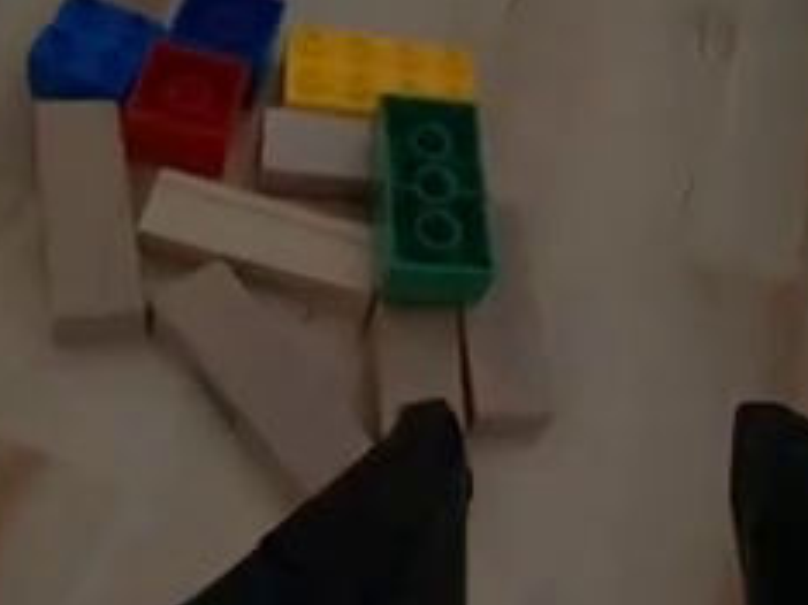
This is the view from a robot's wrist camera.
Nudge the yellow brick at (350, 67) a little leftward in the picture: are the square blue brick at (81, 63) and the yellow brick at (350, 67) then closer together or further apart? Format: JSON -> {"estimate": "closer together"}
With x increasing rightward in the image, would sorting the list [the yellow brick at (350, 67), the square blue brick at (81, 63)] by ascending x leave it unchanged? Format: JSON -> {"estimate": "no"}
